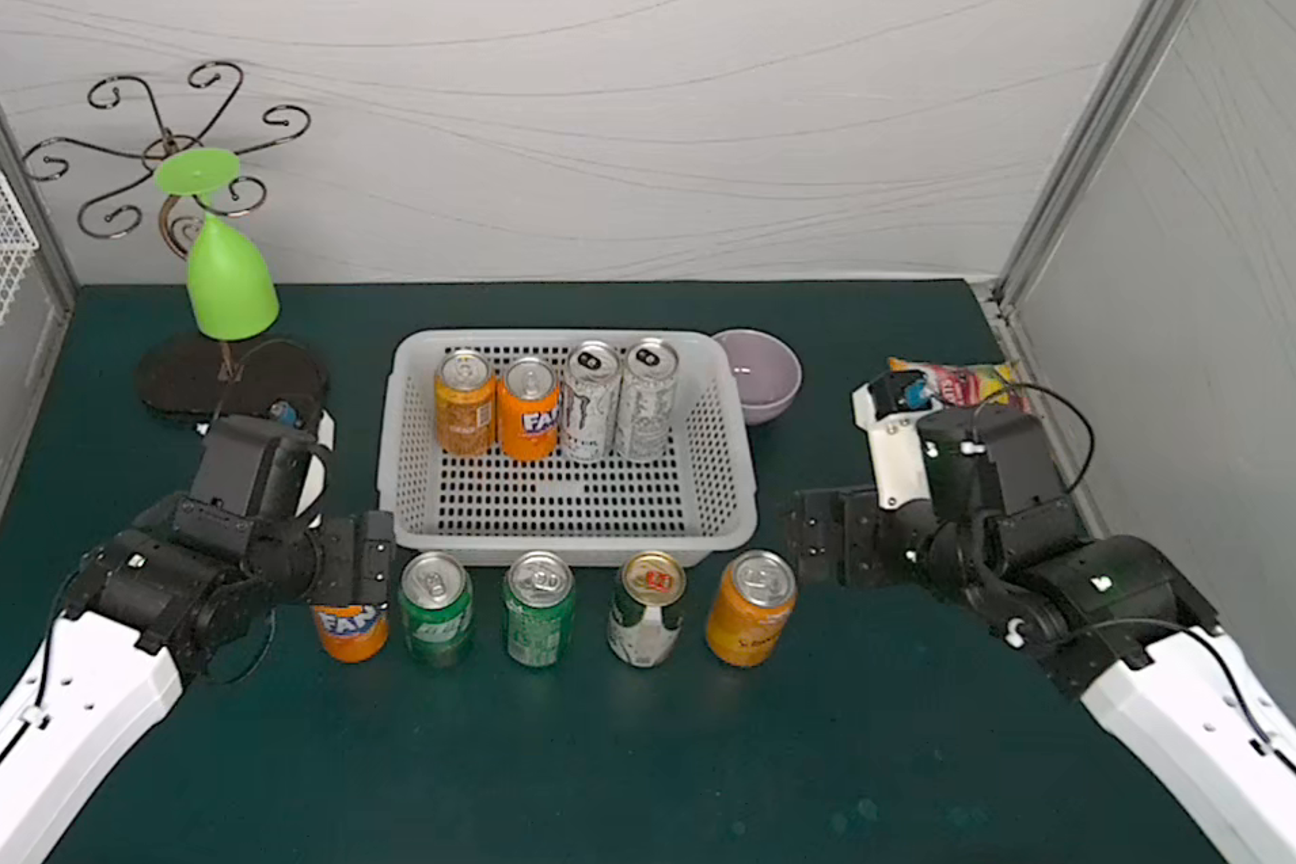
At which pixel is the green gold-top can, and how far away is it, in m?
(645, 625), 0.863 m
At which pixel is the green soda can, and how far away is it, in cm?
(436, 586), 85.7 cm
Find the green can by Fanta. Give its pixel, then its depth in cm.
(540, 583), 86.3 cm
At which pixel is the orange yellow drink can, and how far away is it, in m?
(755, 594), 0.865 m
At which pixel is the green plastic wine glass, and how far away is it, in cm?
(232, 288), 93.8 cm
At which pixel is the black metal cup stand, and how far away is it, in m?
(274, 380), 1.133 m
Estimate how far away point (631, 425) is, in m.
1.022
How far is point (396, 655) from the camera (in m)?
0.919
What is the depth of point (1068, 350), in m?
1.198
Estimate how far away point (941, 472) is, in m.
0.589
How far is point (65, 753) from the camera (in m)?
0.465
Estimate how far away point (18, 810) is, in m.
0.443
